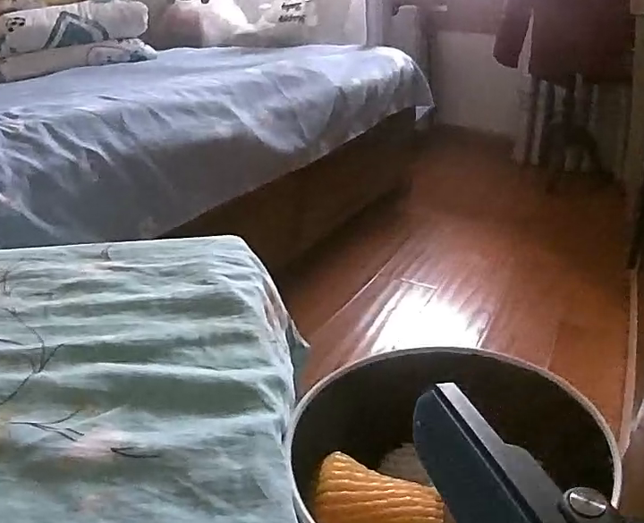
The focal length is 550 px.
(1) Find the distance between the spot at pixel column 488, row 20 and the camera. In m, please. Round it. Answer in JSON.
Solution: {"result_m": 2.4}
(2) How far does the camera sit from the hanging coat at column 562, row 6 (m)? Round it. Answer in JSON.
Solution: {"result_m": 1.8}
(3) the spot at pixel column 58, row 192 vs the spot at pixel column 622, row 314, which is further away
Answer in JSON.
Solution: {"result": "spot at pixel column 622, row 314"}
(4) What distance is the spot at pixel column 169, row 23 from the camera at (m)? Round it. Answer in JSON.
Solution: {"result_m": 2.2}
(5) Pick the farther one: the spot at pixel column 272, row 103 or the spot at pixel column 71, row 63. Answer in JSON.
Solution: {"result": "spot at pixel column 71, row 63"}
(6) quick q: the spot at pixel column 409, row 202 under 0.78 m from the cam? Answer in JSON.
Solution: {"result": false}
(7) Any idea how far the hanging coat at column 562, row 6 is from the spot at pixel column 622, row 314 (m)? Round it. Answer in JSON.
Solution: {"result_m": 1.1}
